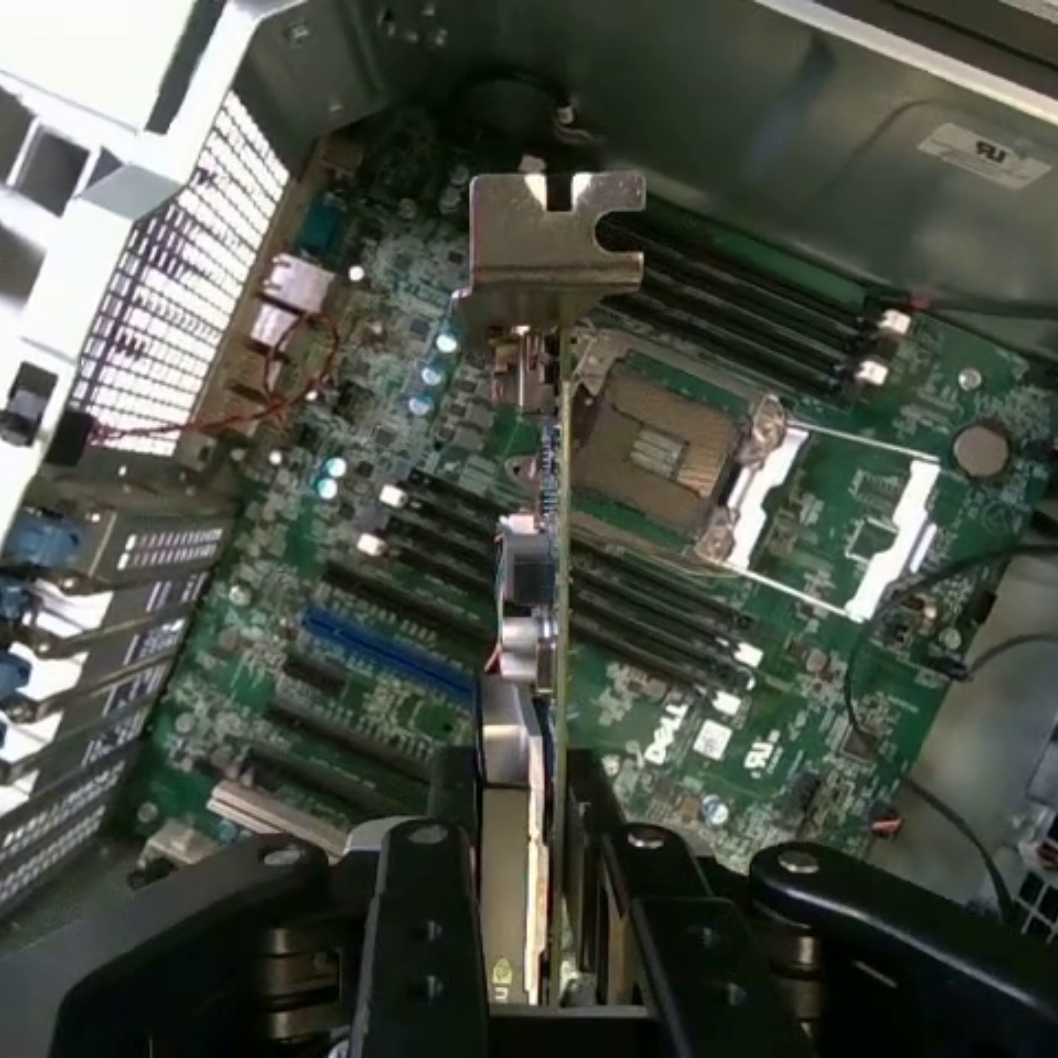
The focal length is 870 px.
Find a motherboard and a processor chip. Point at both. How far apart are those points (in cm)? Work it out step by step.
Motherboard: at (792, 446), depth ≈ 32.2 cm
Processor chip: at (655, 450), depth ≈ 33.8 cm
Difference across the image ≈ 4.7 cm
Depth difference = 33.8 - 32.2 = 1.6 cm
Straight-line distance = √(difference across the image² + depth difference²) = √(4.7² + 1.6²) = 5.0 cm
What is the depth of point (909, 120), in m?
0.220
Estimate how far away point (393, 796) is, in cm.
35.1
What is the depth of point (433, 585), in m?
0.348
